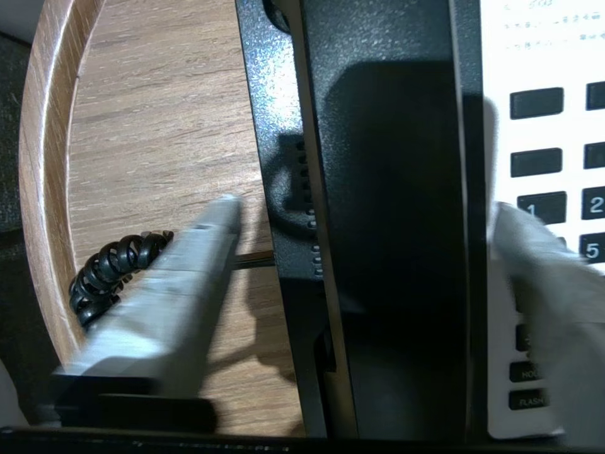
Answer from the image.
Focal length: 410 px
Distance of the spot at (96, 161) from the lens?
17.7 cm.
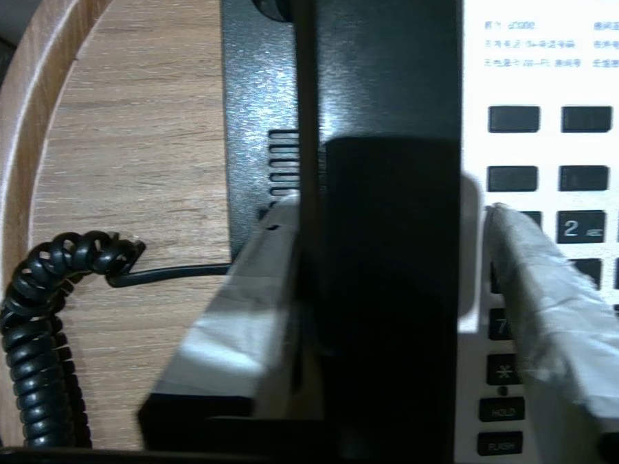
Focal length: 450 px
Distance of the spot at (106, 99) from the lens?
18.6 cm.
